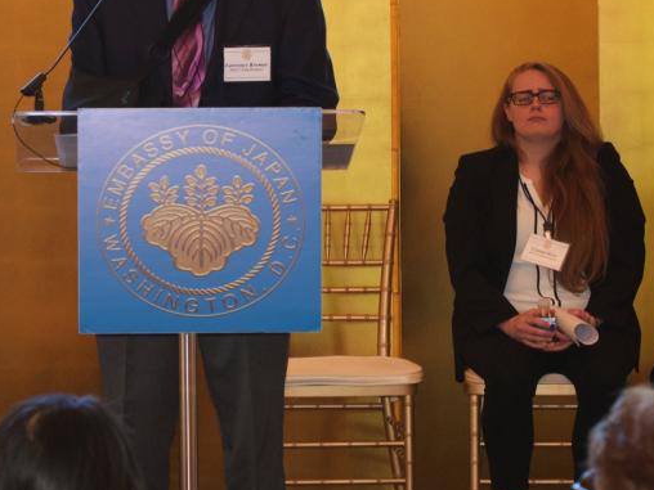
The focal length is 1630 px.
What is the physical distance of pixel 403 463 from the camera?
4.74 m

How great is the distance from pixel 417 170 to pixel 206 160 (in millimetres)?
2131

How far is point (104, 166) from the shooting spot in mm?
3074

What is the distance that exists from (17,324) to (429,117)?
1.45m

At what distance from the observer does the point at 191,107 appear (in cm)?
326

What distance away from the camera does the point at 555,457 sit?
542 cm

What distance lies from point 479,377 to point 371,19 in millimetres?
1233

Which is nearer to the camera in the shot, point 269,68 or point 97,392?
point 269,68

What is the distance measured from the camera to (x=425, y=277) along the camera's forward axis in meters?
5.18

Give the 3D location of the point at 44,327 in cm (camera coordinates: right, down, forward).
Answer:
(-89, 26, 510)

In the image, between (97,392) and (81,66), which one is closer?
(81,66)

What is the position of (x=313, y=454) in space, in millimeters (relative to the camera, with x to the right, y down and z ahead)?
(-44, 665, 5185)

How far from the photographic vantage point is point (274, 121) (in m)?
3.12

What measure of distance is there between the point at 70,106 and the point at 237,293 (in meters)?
0.54

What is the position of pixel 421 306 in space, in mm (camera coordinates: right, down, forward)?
(295, 194, 5168)

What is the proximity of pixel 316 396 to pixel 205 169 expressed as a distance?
60.1 inches

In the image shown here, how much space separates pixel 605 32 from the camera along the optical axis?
538 centimetres

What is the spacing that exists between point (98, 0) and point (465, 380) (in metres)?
1.67

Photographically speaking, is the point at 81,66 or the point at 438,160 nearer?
the point at 81,66

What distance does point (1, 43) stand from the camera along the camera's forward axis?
5041 millimetres

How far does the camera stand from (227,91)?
351 cm
